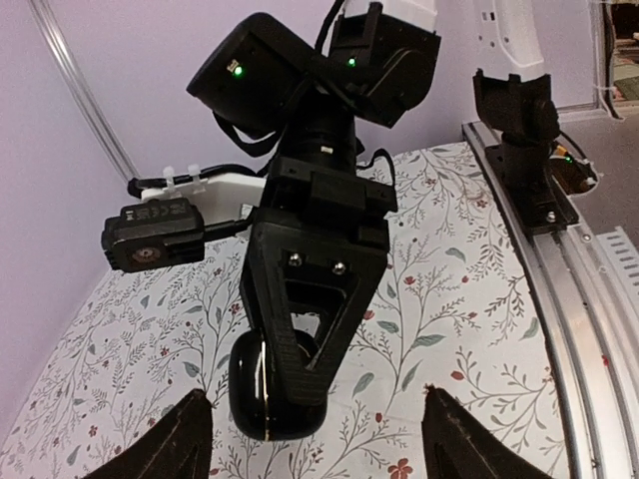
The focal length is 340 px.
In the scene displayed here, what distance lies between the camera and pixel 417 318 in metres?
0.298

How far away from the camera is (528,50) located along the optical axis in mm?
251

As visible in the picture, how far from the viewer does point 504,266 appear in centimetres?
30.2

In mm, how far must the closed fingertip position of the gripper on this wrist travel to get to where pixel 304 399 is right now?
43

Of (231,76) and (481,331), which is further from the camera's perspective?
(481,331)

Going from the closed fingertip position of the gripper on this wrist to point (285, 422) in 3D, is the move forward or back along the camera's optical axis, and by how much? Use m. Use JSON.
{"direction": "forward", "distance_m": 0.038}

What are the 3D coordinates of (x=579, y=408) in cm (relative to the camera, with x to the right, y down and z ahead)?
(19.0, 12.6, 17.3)

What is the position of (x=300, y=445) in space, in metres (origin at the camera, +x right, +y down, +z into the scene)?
(-0.013, 0.169, 0.238)

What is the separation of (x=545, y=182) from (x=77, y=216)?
809 mm

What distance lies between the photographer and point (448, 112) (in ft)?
1.811

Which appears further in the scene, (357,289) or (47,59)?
(47,59)

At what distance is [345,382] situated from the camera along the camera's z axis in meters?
0.272

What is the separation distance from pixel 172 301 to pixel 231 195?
0.338m

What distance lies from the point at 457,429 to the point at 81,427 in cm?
45.2

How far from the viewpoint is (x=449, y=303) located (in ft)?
0.973

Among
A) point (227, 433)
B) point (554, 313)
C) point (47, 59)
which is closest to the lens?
point (554, 313)

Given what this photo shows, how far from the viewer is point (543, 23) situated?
40.9 centimetres

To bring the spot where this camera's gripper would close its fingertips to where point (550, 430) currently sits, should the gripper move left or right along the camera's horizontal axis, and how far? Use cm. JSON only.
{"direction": "right", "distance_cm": 16.4}

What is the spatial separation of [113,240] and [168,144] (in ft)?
2.031

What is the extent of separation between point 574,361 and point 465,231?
0.192m

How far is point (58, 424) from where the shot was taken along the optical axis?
320 millimetres

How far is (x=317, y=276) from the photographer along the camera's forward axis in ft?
0.516

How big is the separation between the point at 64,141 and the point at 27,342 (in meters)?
0.417

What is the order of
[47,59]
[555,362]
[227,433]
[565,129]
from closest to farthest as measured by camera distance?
[555,362]
[227,433]
[565,129]
[47,59]

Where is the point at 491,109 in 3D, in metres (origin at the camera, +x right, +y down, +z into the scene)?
(0.189, -0.136, 0.319)

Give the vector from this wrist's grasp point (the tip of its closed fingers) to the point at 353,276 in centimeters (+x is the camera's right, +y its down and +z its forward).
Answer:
(1.7, -3.2, 6.4)

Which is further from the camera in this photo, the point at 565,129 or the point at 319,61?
the point at 565,129
